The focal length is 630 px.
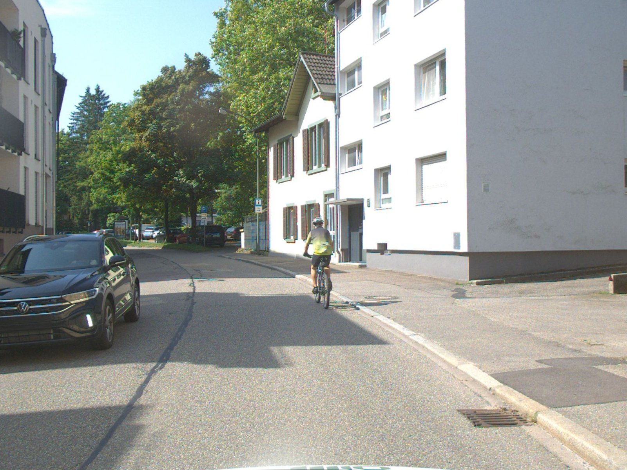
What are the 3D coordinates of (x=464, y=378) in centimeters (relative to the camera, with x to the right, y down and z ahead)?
(158, 143, 666)

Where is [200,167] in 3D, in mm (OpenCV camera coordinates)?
(-7854, -4478, 43886)

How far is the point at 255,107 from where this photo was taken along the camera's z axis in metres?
44.2

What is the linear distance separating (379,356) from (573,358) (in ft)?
7.28

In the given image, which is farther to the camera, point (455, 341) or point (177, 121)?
point (177, 121)

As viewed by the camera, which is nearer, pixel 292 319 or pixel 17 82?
pixel 292 319

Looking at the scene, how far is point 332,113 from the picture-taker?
2644 centimetres

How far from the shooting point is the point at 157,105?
43809 mm

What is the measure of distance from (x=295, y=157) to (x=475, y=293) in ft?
56.5

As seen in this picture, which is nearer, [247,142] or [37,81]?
[37,81]

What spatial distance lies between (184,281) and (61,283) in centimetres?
1095

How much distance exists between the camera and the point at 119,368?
282 inches

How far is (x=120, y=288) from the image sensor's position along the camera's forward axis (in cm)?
927

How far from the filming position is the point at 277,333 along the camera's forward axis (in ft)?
31.1

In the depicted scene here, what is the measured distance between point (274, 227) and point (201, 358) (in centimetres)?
2633

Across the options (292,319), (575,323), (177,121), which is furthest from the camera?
(177,121)

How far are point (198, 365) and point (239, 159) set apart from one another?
4064 centimetres

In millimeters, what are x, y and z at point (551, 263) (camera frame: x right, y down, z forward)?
(6830, 777, 18224)

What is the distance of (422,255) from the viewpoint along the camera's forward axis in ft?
64.4

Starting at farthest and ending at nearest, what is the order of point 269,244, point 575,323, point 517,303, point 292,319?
point 269,244
point 517,303
point 292,319
point 575,323

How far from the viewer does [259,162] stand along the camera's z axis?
50.0 meters

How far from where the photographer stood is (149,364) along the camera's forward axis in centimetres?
734

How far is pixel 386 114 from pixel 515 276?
7.60m
